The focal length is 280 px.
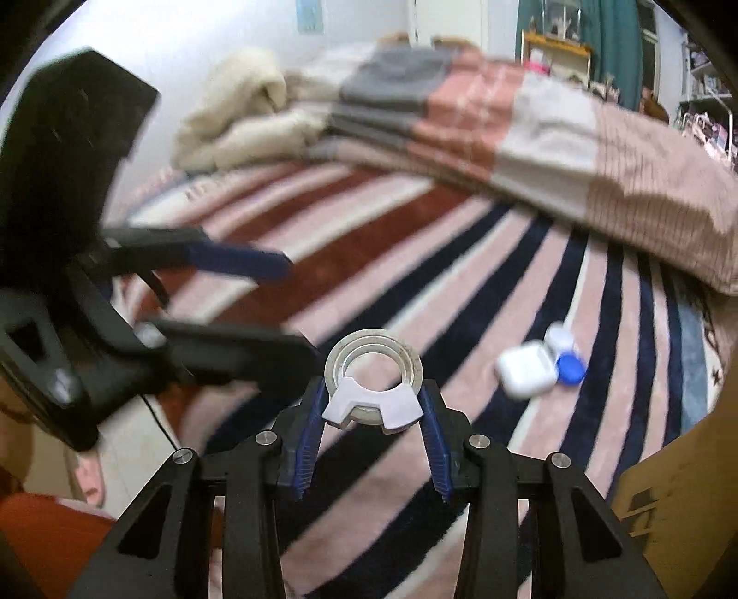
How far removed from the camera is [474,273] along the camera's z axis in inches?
11.53

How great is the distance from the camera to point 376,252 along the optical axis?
31.7 centimetres

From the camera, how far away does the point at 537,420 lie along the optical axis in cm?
18.1

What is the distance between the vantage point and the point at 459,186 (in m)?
0.444

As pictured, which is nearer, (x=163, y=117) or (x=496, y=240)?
(x=496, y=240)

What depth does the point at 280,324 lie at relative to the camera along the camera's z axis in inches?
9.86

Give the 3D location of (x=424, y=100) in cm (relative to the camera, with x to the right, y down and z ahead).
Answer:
(10.3, -38.8, 40.1)

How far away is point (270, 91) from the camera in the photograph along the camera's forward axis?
0.491m

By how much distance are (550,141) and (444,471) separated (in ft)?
1.574

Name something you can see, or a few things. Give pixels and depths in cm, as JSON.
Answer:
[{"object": "tape roll", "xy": [374, 364], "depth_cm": 22.5}, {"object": "striped blanket", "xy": [415, 240], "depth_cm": 33.4}, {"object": "white case", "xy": [526, 369], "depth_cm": 19.5}]

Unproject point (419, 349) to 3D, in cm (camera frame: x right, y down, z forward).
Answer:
(4.3, 2.9, 23.3)

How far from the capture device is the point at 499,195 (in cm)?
41.1

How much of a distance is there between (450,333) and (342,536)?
0.183 m

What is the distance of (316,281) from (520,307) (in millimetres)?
211

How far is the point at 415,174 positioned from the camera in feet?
1.527

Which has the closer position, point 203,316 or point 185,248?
point 185,248

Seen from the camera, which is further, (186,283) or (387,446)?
(186,283)

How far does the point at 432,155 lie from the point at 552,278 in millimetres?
291
